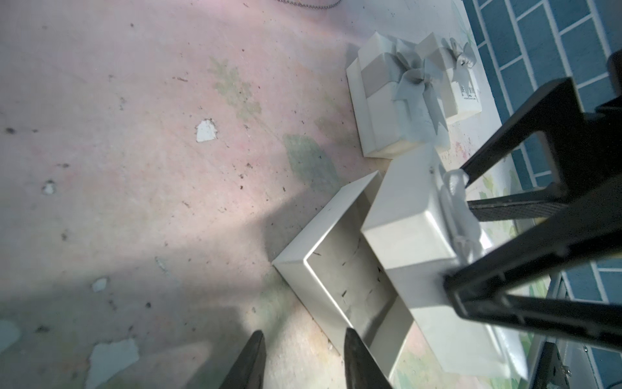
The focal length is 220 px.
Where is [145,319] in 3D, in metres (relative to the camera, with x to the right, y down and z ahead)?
(-0.059, 0.038, 0.081)

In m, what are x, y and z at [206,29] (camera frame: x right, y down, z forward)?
(-0.052, -0.089, 0.116)

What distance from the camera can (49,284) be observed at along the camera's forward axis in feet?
0.23

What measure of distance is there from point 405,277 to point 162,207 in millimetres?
99

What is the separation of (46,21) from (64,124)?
0.04m

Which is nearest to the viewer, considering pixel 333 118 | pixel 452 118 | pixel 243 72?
pixel 243 72

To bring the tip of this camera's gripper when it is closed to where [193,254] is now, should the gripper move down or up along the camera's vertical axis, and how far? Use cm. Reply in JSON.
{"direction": "up", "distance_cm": 3.2}

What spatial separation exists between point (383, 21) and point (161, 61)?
0.736 feet

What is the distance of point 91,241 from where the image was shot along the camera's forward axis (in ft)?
0.25

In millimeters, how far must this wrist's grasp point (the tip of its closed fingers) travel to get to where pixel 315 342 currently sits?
27

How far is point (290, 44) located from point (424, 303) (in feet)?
0.53

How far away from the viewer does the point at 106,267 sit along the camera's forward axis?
0.255 feet

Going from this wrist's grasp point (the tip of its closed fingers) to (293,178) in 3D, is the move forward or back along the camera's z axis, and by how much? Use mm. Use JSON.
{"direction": "forward", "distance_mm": 32}

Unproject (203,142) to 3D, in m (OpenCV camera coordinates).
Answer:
(-0.048, -0.029, 0.104)

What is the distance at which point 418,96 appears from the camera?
6.08 inches

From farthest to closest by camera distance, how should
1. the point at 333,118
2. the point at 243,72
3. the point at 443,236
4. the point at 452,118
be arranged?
the point at 452,118 > the point at 333,118 > the point at 243,72 > the point at 443,236

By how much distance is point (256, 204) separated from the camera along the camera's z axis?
112 millimetres

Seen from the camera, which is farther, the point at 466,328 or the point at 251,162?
the point at 251,162

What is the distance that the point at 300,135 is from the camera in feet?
0.45

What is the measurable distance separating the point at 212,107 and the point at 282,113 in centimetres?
4.0

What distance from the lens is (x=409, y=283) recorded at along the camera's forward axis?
7.9cm

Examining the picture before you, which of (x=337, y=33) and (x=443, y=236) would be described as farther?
(x=337, y=33)

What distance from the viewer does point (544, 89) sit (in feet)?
0.30

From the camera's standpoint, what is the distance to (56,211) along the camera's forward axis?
0.241 feet

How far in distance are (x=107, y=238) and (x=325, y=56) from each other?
0.550ft

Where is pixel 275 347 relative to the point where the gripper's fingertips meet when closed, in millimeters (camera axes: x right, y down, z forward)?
(-14, 11, 9)

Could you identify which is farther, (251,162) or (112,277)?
(251,162)
